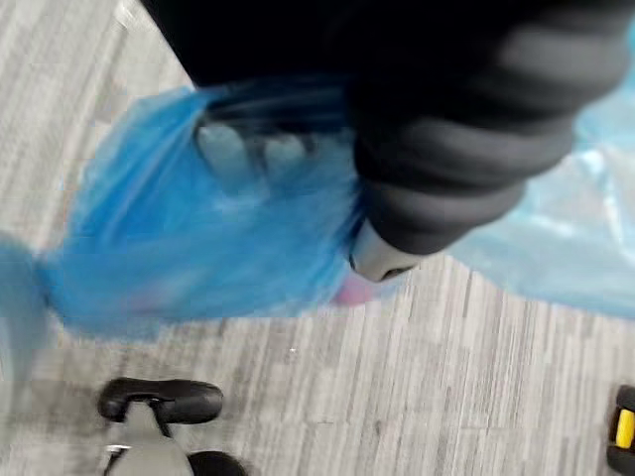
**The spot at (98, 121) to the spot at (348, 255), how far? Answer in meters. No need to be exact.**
0.60 meters

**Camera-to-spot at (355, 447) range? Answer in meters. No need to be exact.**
0.69 meters

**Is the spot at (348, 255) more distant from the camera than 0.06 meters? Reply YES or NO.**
YES

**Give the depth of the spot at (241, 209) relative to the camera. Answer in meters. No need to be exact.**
0.10 meters

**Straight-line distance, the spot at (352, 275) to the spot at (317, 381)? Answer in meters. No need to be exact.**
0.61 meters

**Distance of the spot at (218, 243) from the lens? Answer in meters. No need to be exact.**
0.11 meters

